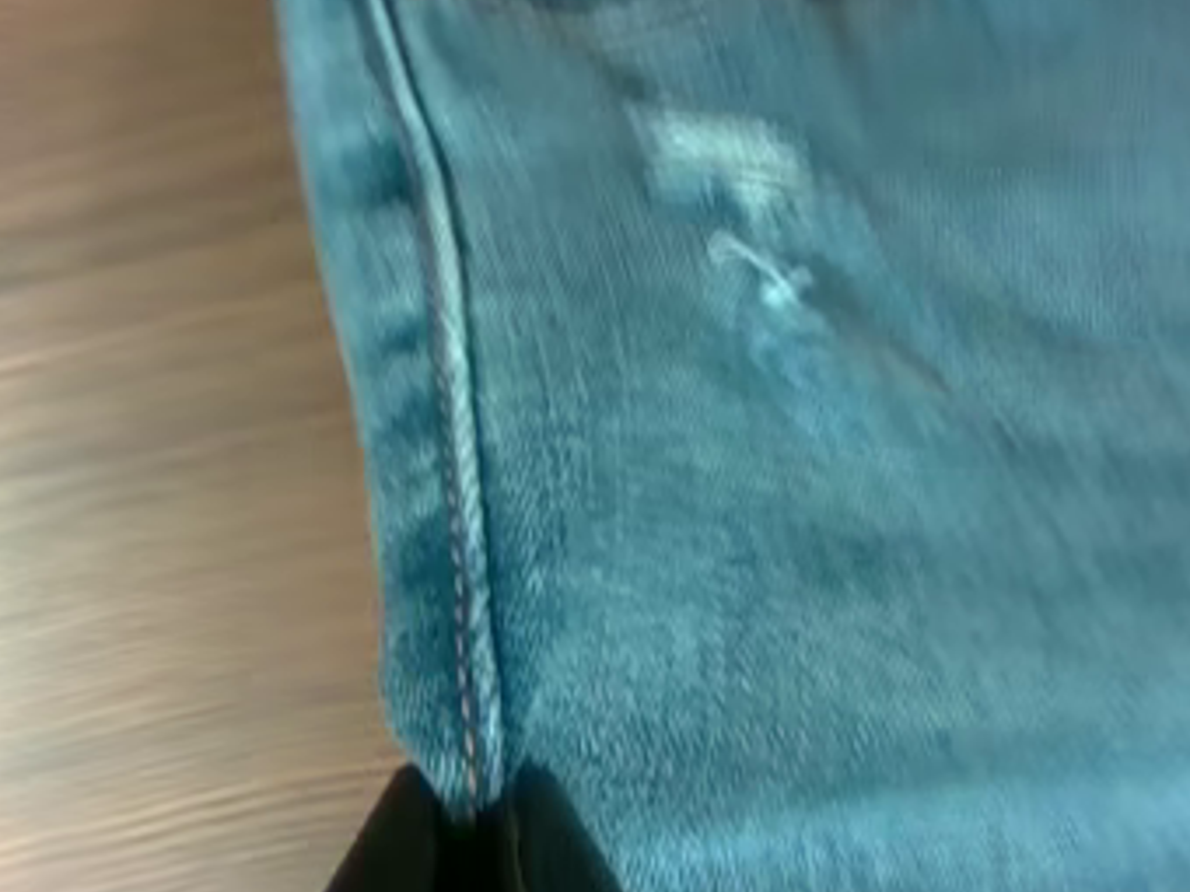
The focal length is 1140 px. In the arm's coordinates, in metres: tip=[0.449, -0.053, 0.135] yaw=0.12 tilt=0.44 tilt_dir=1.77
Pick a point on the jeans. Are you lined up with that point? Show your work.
Jeans: pixel (946, 141)
Going straight down, the gripper lands at: (492, 589)
Offset right in the image ≈ 0.089 m
Offset up in the image ≈ 0.089 m
Image right, in the arm's axes = (cos(yaw), sin(yaw)) = (cos(0.12), sin(0.12)) = (0.993, 0.120)
Image up, in the arm's axes = (-sin(yaw), cos(yaw)) = (-0.120, 0.993)
Move = offset right * image right + offset up * image up = 0.089 * (0.993, 0.120) + 0.089 * (-0.120, 0.993) = (0.078, 0.099) m
Target = tip + move = (0.449, -0.053) + (0.078, 0.099) = (0.527, 0.046) m
Length of the move = sqrt(0.078^2 + 0.099^2) = 0.126 m
Lined up (within 0.02 m)? 0.126 >= 0.02, so no
